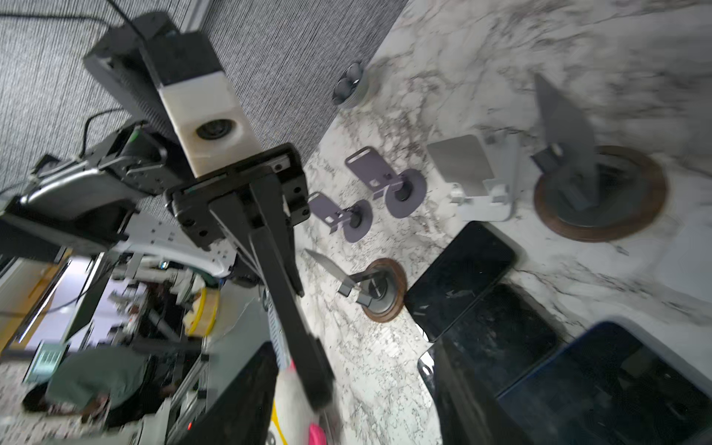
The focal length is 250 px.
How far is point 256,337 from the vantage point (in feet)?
2.131

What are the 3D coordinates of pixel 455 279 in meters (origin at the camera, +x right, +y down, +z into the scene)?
(0.136, 0.077, 0.310)

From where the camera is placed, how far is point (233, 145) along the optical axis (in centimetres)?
14.1

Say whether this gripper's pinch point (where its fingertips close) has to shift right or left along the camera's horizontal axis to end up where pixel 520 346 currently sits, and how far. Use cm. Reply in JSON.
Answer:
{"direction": "right", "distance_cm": 17.1}

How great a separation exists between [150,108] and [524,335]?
37.9 cm

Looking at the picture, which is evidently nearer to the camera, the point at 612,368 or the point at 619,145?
the point at 612,368

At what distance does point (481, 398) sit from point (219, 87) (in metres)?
0.147

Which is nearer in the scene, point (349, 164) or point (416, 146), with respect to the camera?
point (349, 164)

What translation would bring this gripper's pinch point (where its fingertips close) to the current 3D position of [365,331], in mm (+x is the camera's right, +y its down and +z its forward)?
(33, 127, 303)

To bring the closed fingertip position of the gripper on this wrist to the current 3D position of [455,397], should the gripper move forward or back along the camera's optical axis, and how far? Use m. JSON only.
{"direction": "back", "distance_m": 0.023}

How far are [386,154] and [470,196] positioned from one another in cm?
21.8

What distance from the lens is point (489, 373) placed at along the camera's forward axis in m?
0.253

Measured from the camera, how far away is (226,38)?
62.0 cm

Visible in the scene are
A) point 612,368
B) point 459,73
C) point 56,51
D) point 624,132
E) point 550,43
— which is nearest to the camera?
point 612,368

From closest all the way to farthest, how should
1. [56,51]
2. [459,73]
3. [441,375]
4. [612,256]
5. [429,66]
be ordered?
1. [441,375]
2. [612,256]
3. [459,73]
4. [429,66]
5. [56,51]

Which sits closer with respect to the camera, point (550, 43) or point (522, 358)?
point (522, 358)

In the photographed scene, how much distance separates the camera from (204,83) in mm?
115

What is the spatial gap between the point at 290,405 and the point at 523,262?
0.364 metres

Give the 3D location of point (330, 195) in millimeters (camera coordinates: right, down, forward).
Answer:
(-38, -41, 612)

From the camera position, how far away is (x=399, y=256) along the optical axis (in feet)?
1.305

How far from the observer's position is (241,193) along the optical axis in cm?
17.7

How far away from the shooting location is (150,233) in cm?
43.4

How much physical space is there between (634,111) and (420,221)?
24.6cm

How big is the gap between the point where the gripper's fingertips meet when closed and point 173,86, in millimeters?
130

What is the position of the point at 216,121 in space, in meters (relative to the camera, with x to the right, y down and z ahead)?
(-0.066, -0.044, 0.126)

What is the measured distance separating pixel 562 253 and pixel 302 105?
714 mm

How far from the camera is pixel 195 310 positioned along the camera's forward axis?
0.908 metres
